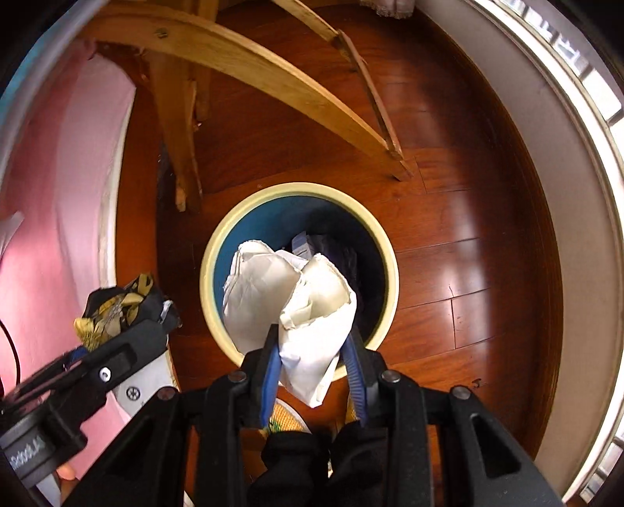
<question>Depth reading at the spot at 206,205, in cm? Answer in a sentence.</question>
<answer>The distance from the camera to the spot at 206,205 is 54.6 cm.</answer>
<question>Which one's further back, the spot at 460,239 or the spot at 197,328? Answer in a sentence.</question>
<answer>Looking at the spot at 460,239 and the spot at 197,328, the one further back is the spot at 197,328.</answer>
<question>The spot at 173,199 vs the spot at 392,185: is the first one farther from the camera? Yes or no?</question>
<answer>yes</answer>
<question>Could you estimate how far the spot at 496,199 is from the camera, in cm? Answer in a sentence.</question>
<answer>The camera is separated from the spot at 496,199 by 44.8 cm.</answer>
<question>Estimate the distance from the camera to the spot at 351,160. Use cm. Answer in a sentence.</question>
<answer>From the viewpoint of this photo, the spot at 351,160 is 50.1 cm away.</answer>
